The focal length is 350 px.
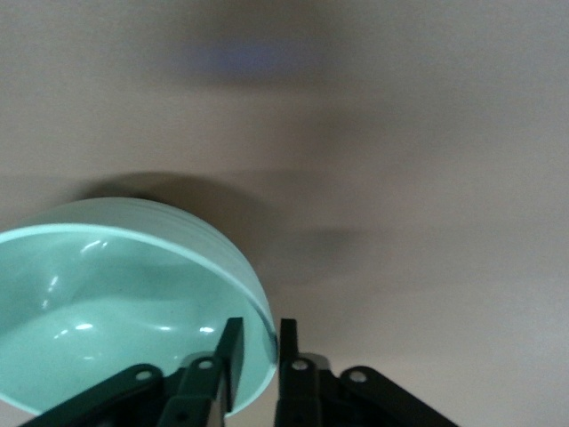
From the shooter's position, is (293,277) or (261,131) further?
(293,277)

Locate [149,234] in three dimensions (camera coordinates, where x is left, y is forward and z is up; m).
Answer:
(0.045, 0.113, -0.006)

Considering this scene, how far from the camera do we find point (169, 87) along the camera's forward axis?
0.140 meters

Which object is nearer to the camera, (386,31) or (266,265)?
(386,31)

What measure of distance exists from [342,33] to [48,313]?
0.187 metres

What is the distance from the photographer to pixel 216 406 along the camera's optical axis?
0.101 metres

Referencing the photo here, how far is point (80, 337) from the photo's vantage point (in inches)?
7.02

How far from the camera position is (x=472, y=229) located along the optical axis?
0.182 m

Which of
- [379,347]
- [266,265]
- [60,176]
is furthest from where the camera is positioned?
[379,347]

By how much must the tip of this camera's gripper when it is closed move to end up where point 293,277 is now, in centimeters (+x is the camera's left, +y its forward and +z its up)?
(-1.5, 3.3, 2.4)

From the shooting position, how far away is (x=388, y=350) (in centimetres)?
23.5

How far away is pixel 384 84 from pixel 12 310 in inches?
7.54

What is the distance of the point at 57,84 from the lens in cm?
13.8

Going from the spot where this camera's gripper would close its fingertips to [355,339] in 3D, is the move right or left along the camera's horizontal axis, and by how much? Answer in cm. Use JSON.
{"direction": "right", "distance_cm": 5.6}

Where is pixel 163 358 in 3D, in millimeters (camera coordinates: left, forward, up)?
(68, 188, -79)

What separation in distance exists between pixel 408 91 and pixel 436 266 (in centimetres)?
10.3

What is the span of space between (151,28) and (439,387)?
0.295 metres

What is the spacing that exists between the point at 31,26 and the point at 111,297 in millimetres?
127

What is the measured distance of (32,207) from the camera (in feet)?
0.554

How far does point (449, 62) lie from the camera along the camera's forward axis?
0.137m

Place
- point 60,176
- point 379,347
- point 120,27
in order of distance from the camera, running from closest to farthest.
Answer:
point 120,27 < point 60,176 < point 379,347

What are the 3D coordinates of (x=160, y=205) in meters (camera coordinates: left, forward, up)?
(0.051, 0.138, 0.004)

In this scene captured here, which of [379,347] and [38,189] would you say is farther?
[379,347]

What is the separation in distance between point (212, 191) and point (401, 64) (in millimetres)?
100

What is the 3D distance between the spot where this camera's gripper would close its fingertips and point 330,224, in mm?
66

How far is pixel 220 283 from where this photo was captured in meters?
0.182

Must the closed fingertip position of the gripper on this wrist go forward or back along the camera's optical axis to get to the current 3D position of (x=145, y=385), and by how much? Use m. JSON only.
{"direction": "back", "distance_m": 0.059}
